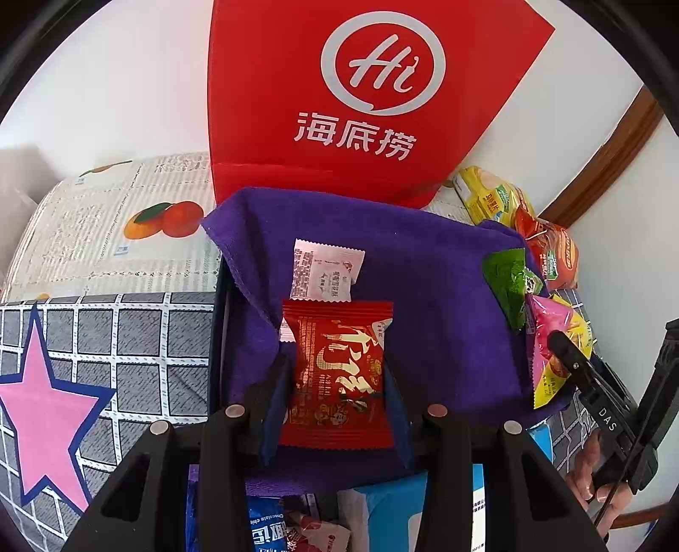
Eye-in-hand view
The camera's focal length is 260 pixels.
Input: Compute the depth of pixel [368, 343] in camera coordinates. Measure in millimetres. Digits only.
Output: 113
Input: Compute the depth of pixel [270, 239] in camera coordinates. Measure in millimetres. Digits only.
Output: 198
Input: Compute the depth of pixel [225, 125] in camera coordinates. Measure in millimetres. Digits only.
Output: 148
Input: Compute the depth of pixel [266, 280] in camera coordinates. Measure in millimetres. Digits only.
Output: 184
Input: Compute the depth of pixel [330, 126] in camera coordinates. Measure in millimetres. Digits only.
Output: 164
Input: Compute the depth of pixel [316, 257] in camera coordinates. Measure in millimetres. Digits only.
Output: 192
